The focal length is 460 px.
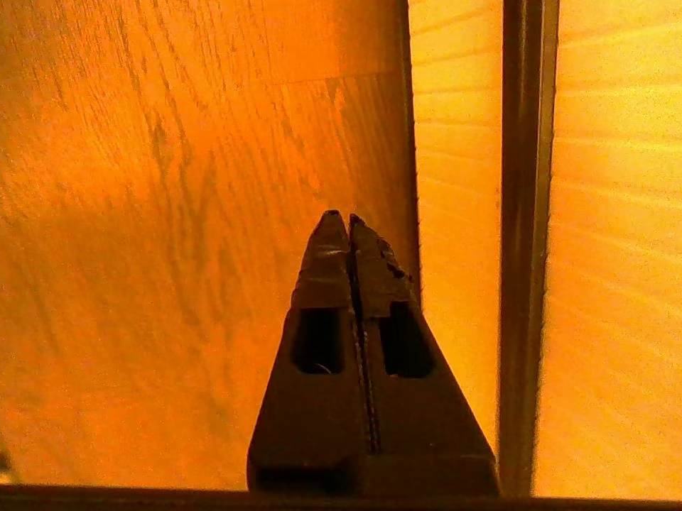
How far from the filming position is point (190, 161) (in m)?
0.467

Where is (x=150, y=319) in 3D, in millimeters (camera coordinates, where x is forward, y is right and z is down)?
(479, -207, 70)

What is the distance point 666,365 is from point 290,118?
1.295ft

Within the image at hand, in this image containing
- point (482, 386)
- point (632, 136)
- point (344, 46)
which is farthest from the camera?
point (344, 46)

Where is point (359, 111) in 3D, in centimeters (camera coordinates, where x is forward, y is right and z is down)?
(50.9, 1.9, -15.9)

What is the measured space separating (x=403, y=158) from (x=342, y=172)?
0.077 m

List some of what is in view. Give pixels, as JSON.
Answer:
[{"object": "handle", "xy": [524, 213]}]

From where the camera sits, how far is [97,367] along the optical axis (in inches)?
18.46

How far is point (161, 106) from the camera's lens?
0.447m

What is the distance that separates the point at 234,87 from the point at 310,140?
0.096m

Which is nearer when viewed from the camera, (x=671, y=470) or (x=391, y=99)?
(x=671, y=470)

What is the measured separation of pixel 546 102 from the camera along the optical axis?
222 millimetres

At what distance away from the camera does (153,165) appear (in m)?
0.456

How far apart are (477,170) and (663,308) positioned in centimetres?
14.4

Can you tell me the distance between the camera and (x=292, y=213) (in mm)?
511

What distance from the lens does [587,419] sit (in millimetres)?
255

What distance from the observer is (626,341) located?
219mm

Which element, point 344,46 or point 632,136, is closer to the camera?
point 632,136
